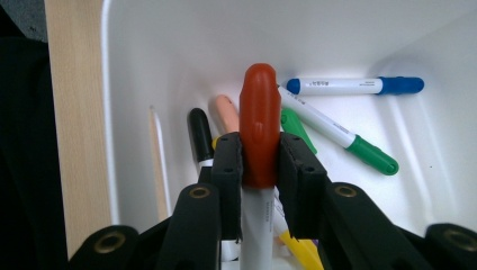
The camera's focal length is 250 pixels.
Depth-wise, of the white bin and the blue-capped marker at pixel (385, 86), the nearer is the white bin.
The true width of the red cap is 0.015 m.
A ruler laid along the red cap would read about 0.048 m.
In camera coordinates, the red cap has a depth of 0.092 m.
